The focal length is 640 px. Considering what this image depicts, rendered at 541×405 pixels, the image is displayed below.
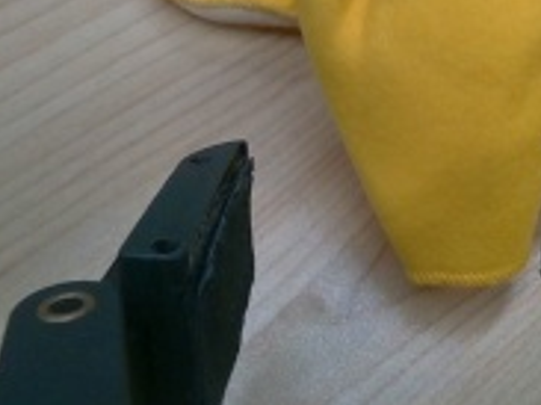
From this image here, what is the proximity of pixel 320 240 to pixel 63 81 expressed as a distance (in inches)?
3.26

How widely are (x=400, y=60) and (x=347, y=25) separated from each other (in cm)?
1.3

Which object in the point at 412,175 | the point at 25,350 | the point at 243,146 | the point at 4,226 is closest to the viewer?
the point at 25,350

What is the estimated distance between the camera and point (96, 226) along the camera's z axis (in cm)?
15.7

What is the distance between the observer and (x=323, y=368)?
0.138 meters

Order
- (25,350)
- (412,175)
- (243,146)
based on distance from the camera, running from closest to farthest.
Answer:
(25,350) < (243,146) < (412,175)

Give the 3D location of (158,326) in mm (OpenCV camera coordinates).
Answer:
(-12, 14, 75)

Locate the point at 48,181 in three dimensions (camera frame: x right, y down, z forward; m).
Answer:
(-0.054, -0.005, 0.162)

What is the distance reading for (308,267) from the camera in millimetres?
149

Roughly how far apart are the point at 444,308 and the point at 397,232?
2.4 centimetres

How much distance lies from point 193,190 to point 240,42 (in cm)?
10.2

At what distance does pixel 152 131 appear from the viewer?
16.8 cm

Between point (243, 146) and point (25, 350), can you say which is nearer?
point (25, 350)

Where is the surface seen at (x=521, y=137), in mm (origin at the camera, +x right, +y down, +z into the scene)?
(50, -13, 122)

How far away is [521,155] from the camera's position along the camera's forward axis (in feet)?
0.403

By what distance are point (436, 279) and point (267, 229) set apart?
1.64 inches

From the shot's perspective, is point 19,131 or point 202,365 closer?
point 202,365

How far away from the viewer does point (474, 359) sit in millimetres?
137

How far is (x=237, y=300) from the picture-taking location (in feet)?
0.310

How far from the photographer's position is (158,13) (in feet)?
0.609

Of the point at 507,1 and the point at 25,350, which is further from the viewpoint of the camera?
the point at 507,1

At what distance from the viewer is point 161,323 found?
2.93 inches
